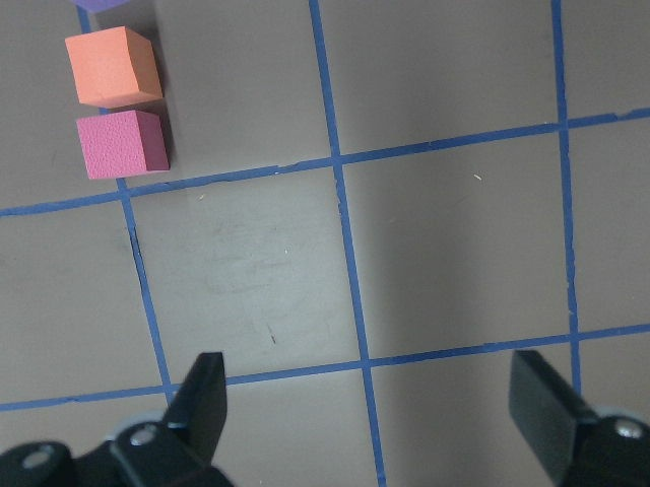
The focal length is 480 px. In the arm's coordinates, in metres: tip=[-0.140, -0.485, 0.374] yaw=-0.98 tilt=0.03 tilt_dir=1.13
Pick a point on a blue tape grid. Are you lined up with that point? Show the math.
Blue tape grid: at (344, 202)
Where the gripper would land: (356, 216)
Offset right in the image ~ -0.013 m
Offset up in the image ~ 0.016 m
Image right, in the arm's axes = (cos(yaw), sin(yaw)) = (cos(-0.98), sin(-0.98)) = (0.557, -0.830)
Image up, in the arm's axes = (-sin(yaw), cos(yaw)) = (0.830, 0.557)
Move = offset right * image right + offset up * image up = -0.013 * (0.557, -0.830) + 0.016 * (0.830, 0.557) = (0.006, 0.020) m
Goal = tip + move = (-0.140, -0.485) + (0.006, 0.020) = (-0.134, -0.465) m
Length of the move = sqrt(0.006**2 + 0.020**2) = 0.021 m
Lined up (within 0.02 m)? 0.021 >= 0.02, so no
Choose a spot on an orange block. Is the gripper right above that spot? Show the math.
Orange block: at (113, 67)
Where the gripper would land: (356, 216)
Offset right in the image ~ -0.230 m
Offset up in the image ~ 0.154 m
Image right, in the arm's axes = (cos(yaw), sin(yaw)) = (cos(-0.98), sin(-0.98)) = (0.557, -0.830)
Image up, in the arm's axes = (-sin(yaw), cos(yaw)) = (0.830, 0.557)
Move = offset right * image right + offset up * image up = -0.230 * (0.557, -0.830) + 0.154 * (0.830, 0.557) = (0.000, 0.277) m
Goal = tip + move = (-0.140, -0.485) + (0.000, 0.277) = (-0.140, -0.208) m
Length of the move = sqrt(0.000**2 + 0.277**2) = 0.277 m
Lined up (within 0.02 m)? 0.277 >= 0.02, so no
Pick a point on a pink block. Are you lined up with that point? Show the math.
Pink block: at (122, 144)
Where the gripper would land: (356, 216)
Offset right in the image ~ -0.227 m
Offset up in the image ~ 0.082 m
Image right, in the arm's axes = (cos(yaw), sin(yaw)) = (cos(-0.98), sin(-0.98)) = (0.557, -0.830)
Image up, in the arm's axes = (-sin(yaw), cos(yaw)) = (0.830, 0.557)
Move = offset right * image right + offset up * image up = -0.227 * (0.557, -0.830) + 0.082 * (0.830, 0.557) = (-0.058, 0.234) m
Goal = tip + move = (-0.140, -0.485) + (-0.058, 0.234) = (-0.198, -0.251) m
Length of the move = sqrt((-0.058)**2 + 0.234**2) = 0.241 m
Lined up (within 0.02 m)? 0.241 >= 0.02, so no
